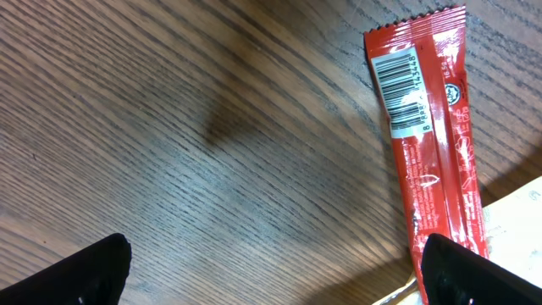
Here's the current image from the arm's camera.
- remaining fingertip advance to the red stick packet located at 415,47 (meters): 0.039
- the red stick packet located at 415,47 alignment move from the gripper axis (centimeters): 5.4 to the right and 6.3 up
